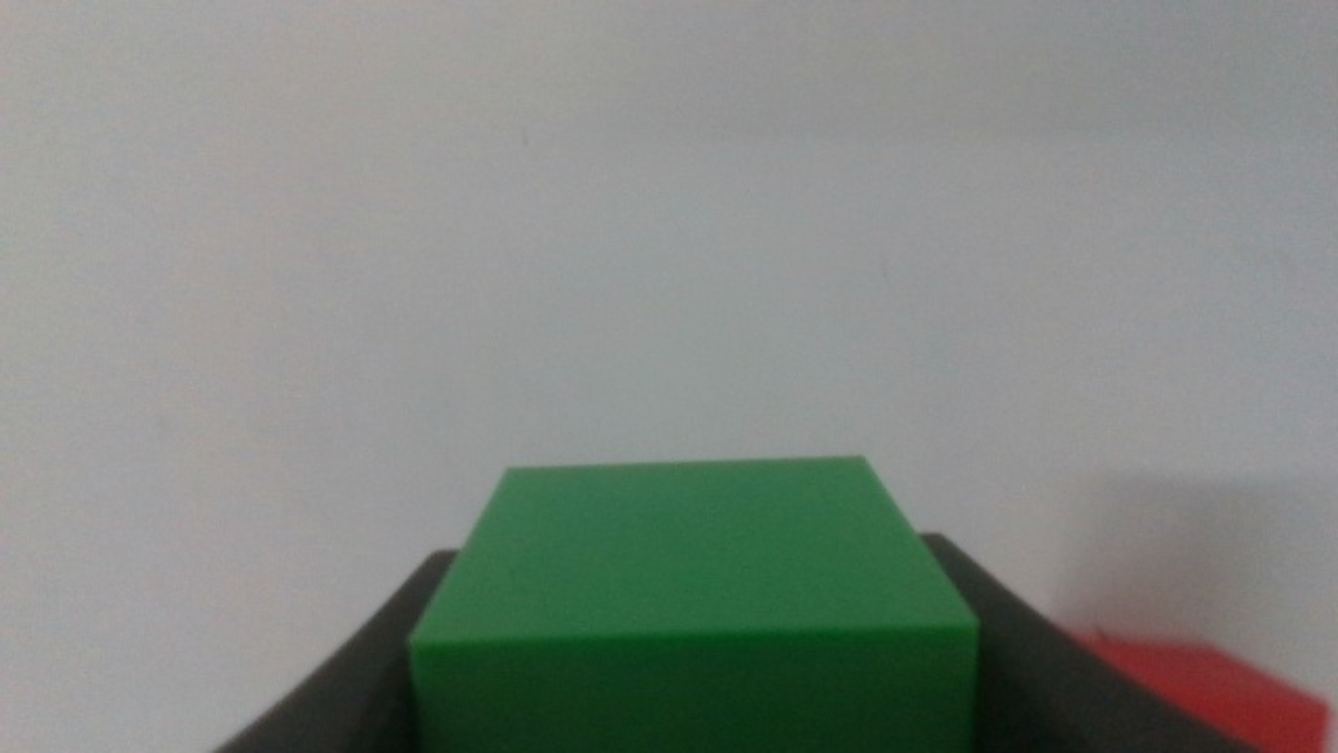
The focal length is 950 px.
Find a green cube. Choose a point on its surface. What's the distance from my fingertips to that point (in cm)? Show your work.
Where the fingertips would meet: at (700, 622), depth ≈ 11.9 cm
Green cube: at (703, 607), depth ≈ 9.3 cm
Ahead = object depth − fingertip depth = 9.3 − 11.9 = -2.6 cm
Right of the fingertips ≈ -0.1 cm
Down from the fingertips ≈ -0.8 cm
Straight-line distance = √(ahead² + right² + down²) = √((-2.6)² + (-0.1)² + (-0.8)²) = 2.7 cm
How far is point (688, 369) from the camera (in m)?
0.27
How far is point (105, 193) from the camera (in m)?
0.26
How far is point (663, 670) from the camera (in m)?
0.09
